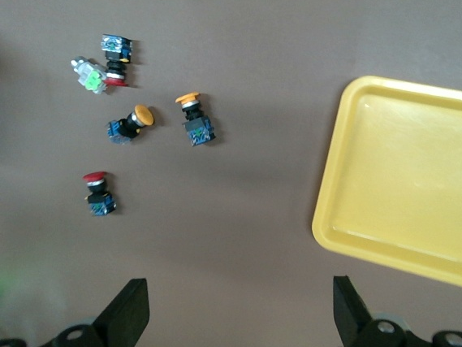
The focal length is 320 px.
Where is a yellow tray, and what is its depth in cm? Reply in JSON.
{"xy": [341, 215], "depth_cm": 49.7}
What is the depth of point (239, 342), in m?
0.599
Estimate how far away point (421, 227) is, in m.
0.470
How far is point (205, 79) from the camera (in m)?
0.503
